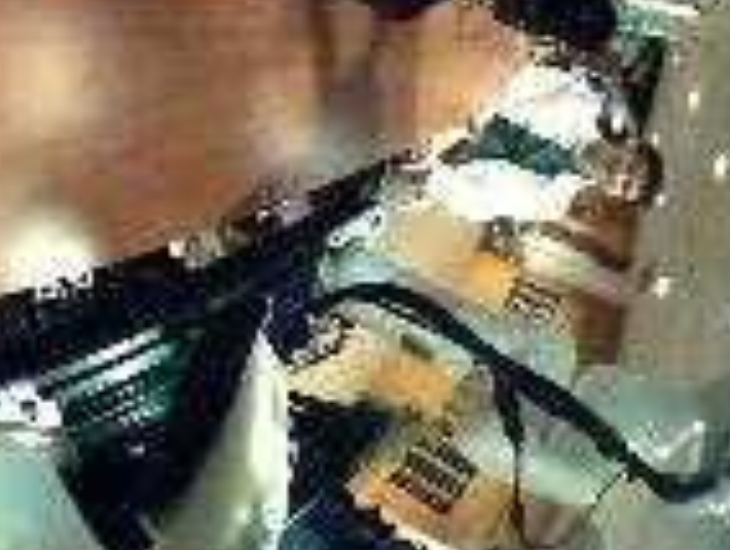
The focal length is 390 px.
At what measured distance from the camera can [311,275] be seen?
496 millimetres

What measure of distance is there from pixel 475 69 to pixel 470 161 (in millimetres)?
684

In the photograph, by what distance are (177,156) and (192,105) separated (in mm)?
29

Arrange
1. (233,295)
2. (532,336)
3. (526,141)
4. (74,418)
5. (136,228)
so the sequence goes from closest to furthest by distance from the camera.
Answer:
(136,228) < (74,418) < (233,295) < (532,336) < (526,141)

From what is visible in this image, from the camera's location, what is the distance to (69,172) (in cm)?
13.0

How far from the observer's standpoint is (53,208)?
133 mm

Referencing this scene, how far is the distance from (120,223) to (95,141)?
0.161 feet

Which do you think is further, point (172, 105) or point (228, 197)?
point (228, 197)

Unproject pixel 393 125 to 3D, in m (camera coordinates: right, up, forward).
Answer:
(0.034, 0.145, 0.388)

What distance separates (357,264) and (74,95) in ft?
1.420

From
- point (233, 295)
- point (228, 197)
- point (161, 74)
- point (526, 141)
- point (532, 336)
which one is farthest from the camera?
point (526, 141)

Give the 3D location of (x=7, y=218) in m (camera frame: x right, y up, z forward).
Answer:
(-0.142, 0.009, 0.117)

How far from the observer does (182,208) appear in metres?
0.200

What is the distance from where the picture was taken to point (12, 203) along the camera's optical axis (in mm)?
116

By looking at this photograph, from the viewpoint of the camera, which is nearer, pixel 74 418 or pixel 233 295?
pixel 74 418

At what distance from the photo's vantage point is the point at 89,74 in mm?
113

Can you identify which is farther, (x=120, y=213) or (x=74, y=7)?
(x=120, y=213)

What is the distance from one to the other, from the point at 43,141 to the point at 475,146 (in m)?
1.259

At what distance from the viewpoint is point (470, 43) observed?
1.678 ft

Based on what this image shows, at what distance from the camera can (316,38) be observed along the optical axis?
223 mm

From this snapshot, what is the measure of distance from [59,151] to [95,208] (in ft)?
0.118

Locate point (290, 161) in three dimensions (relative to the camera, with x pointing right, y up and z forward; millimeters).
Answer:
(-50, 77, 264)

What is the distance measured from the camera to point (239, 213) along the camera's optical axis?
245 millimetres
